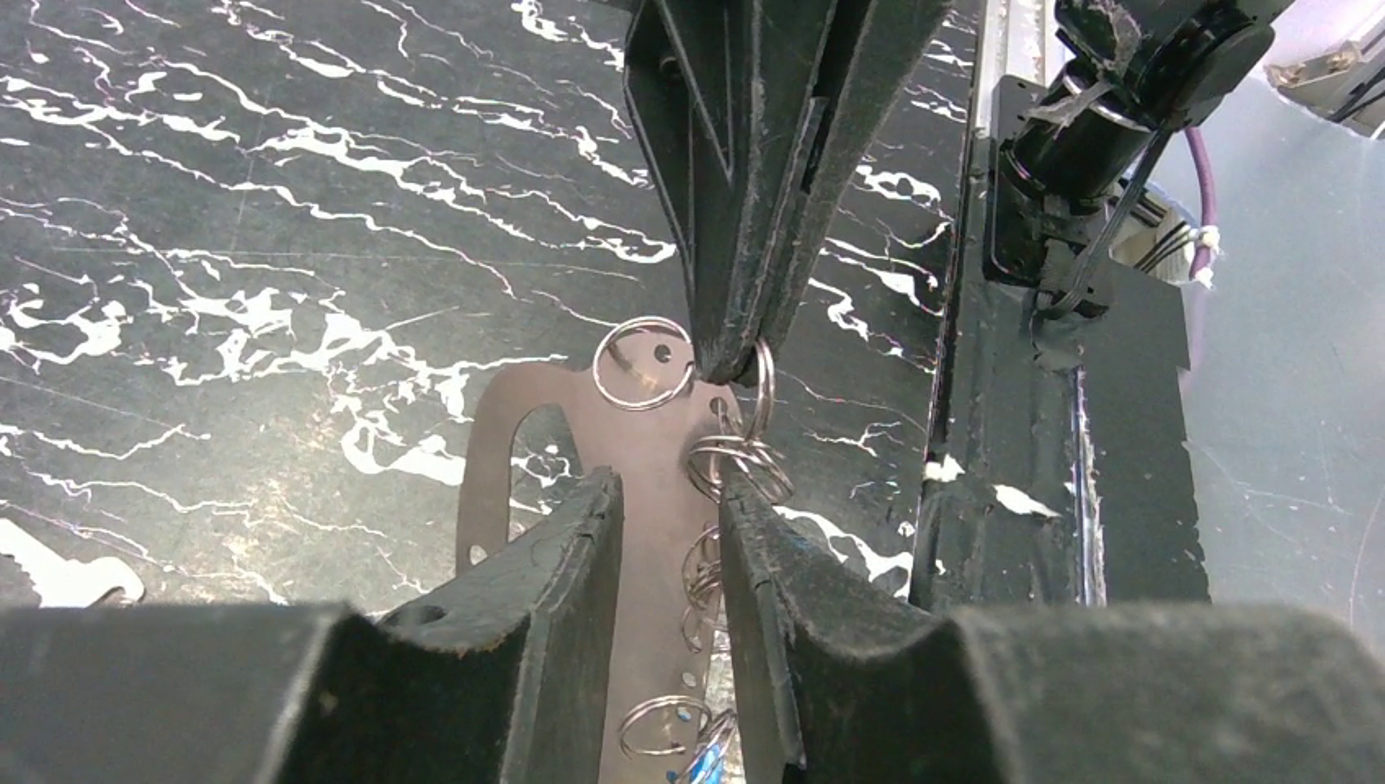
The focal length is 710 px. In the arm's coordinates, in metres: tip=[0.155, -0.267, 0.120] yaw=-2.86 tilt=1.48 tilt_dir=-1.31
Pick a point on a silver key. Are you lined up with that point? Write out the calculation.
Silver key: at (74, 583)
Spot straight below the gripper: (661, 500)
Error right in the picture ≈ -0.164 m
Error up in the picture ≈ 0.005 m (as if seen from straight overhead; perspective puts the point's pixel below the landing spot)
Picture right, in the arm's axes = (cos(yaw), sin(yaw)) = (cos(-2.86), sin(-2.86)) = (-0.961, -0.278)
Picture up, in the arm's axes = (-sin(yaw), cos(yaw)) = (0.278, -0.961)
Move = error right × picture right + error up × picture up = -0.164 × (-0.961, -0.278) + 0.005 × (0.278, -0.961) = (0.159, 0.041) m
New position = tip + move = (0.155, -0.267) + (0.159, 0.041) = (0.314, -0.226) m
Length of the move = √(0.159² + 0.041²) = 0.164 m
Lined up (within 0.02 m)? 0.164 ≥ 0.02, so no
